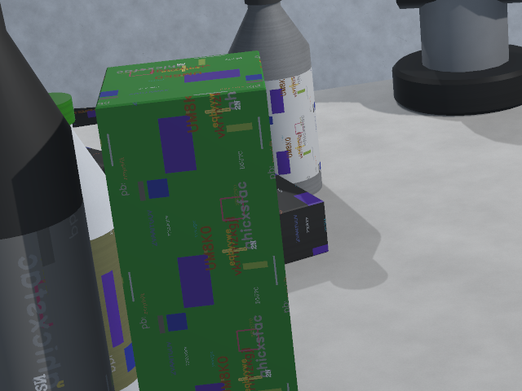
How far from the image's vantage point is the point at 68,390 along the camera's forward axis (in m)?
0.595

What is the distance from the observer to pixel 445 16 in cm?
115.2

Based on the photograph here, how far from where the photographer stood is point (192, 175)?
1.806 feet

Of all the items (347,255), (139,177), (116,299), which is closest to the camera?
(139,177)

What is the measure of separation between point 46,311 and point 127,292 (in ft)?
0.136

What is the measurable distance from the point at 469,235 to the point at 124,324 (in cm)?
30.4

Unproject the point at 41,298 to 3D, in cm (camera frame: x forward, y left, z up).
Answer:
(57.5, 10.3, -4.8)

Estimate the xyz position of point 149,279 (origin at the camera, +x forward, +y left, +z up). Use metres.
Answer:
(0.567, 0.051, -0.039)

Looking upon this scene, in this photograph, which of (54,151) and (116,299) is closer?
(54,151)

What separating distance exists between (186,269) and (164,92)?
8.2 centimetres

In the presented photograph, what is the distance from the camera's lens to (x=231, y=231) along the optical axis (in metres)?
0.561

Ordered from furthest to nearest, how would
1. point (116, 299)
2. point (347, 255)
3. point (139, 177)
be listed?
point (347, 255), point (116, 299), point (139, 177)

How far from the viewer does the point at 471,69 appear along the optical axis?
1.164 meters

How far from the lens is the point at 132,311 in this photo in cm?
57.2

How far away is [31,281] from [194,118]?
111 millimetres

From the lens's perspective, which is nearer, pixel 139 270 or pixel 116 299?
pixel 139 270

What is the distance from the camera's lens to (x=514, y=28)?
11.107 ft

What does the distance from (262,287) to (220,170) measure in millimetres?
61

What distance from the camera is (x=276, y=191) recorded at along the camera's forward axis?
55.5 cm

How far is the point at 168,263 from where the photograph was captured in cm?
56.5

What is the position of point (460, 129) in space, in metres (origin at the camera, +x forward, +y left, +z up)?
(1.114, -0.181, 0.060)

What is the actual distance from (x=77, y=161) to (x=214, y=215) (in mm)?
130
